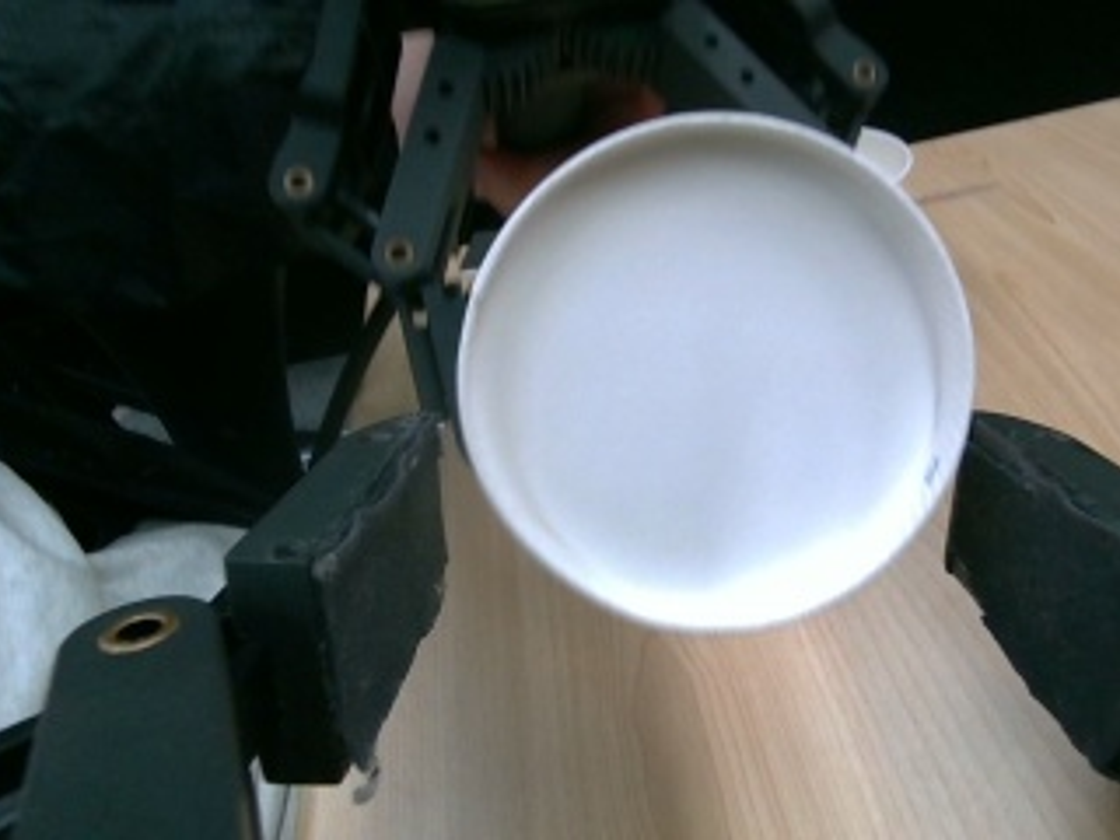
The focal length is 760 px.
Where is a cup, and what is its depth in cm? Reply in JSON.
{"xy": [715, 358], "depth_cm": 11.7}
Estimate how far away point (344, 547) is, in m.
0.070
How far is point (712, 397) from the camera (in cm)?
11.7
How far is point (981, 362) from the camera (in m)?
0.357
